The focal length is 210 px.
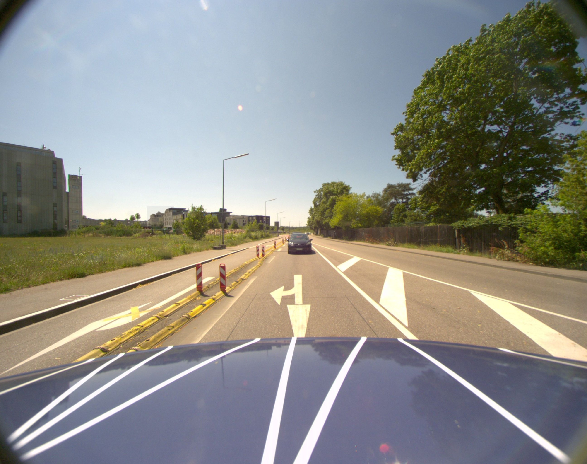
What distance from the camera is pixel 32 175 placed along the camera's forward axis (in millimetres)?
58148

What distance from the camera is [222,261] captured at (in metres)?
12.2

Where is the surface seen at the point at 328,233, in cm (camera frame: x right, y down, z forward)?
(932, -11, 5735)

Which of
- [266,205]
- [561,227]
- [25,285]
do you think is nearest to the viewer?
[25,285]

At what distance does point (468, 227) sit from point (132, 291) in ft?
58.0

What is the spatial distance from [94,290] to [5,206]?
87.1 meters

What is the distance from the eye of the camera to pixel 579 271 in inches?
321

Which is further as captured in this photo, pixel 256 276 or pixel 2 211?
pixel 2 211

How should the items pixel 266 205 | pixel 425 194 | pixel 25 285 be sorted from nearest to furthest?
pixel 25 285 → pixel 425 194 → pixel 266 205

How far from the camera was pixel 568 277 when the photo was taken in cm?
768

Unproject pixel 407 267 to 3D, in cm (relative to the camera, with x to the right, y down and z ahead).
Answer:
(560, 162, 1023)

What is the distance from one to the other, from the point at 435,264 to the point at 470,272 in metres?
2.07

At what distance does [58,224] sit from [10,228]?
877 cm

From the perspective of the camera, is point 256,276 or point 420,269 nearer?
point 256,276

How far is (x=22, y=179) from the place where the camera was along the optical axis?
56909 millimetres

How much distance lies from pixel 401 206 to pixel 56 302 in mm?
77736

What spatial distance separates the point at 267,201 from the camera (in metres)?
45.8

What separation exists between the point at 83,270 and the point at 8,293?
188cm

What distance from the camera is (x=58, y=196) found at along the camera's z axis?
61671 mm

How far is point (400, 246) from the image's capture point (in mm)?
20429

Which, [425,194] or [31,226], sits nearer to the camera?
[425,194]

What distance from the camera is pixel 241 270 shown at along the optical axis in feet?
29.5

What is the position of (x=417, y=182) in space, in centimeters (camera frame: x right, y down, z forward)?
(1448, -613, 2428)
